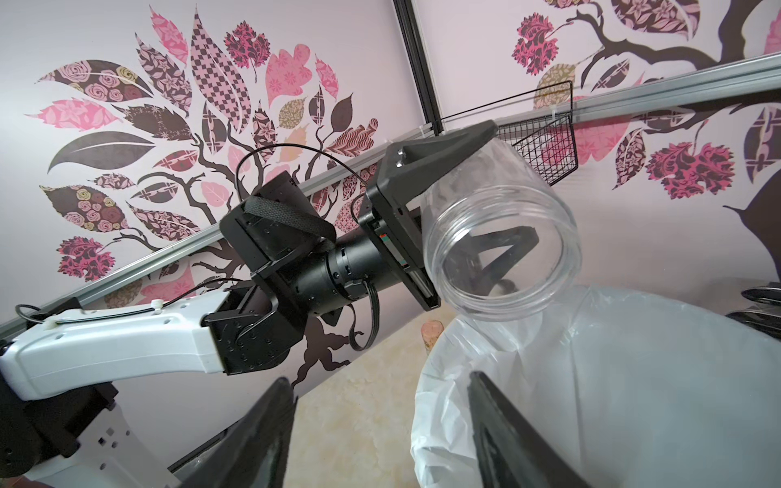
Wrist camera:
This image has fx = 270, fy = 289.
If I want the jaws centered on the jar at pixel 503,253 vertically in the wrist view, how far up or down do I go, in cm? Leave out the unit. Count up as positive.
+0.2
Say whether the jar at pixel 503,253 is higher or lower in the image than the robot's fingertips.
higher
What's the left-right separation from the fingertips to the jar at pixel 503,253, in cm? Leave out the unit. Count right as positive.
+7.5
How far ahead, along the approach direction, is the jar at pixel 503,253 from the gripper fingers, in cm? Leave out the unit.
8.6
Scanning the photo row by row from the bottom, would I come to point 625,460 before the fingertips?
yes
